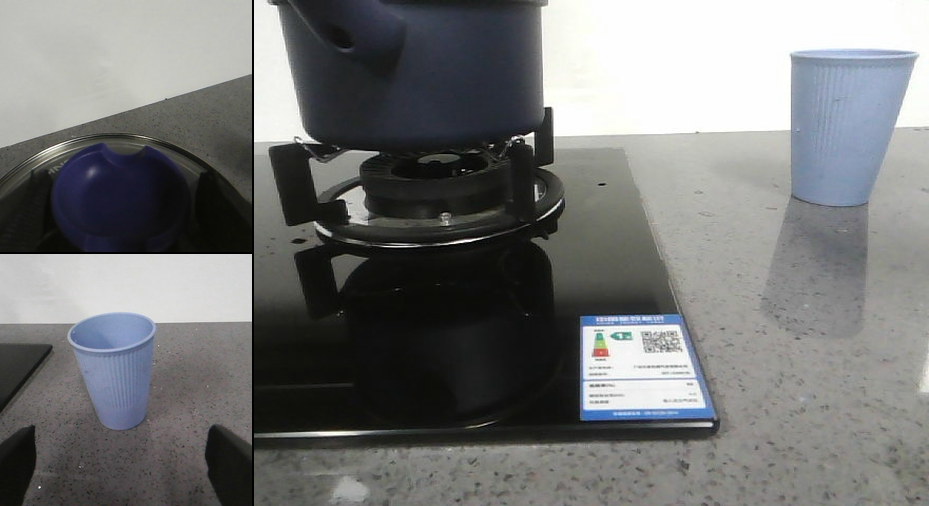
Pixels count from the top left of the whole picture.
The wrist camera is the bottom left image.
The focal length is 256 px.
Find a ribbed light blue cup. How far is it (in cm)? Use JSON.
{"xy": [114, 370], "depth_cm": 21.5}
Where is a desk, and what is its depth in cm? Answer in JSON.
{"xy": [206, 386], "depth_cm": 32.8}
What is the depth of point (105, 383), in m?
0.227
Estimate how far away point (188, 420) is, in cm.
28.0
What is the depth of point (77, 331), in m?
0.249
